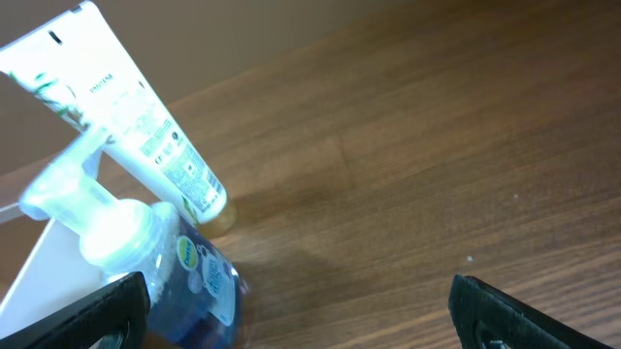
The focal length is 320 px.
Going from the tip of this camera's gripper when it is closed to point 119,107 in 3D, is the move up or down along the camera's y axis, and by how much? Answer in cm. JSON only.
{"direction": "up", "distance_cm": 8.3}

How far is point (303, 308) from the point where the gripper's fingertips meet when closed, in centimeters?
16.1

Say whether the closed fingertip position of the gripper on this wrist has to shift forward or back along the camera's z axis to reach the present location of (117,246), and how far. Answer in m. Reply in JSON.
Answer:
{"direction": "forward", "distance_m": 0.069}

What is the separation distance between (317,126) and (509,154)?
20.9 cm

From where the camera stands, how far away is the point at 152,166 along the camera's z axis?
0.255 meters

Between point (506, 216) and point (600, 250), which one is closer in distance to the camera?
point (600, 250)

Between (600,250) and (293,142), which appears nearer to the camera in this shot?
(600,250)

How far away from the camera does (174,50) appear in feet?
1.787

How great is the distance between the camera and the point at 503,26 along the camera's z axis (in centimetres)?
41.4

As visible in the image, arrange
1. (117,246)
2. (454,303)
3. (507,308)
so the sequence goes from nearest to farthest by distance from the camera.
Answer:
(507,308)
(454,303)
(117,246)

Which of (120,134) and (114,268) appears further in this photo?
(120,134)

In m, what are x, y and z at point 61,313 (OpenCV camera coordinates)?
(-0.052, 0.030, 0.066)

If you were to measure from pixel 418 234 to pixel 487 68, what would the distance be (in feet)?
0.788

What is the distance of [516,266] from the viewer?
21.1 cm

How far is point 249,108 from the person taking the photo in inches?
19.20

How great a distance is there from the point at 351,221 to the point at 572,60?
29.5 centimetres

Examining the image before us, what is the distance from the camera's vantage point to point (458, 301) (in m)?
0.092

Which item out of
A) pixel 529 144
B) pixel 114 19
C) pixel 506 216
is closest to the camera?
pixel 506 216

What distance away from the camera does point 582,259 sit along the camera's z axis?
0.201 metres

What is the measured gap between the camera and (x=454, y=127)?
318 millimetres

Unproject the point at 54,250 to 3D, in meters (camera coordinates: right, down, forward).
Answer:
(-0.194, 0.059, 0.239)

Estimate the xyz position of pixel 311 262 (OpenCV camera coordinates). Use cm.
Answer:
(0.4, 7.5, 26.6)

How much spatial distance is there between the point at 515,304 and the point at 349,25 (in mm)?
590

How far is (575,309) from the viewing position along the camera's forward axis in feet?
0.607

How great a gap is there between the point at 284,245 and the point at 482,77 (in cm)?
29.2

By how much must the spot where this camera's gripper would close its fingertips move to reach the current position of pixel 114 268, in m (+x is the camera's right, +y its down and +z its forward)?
(-0.103, 0.015, 0.071)

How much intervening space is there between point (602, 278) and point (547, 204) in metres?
0.059
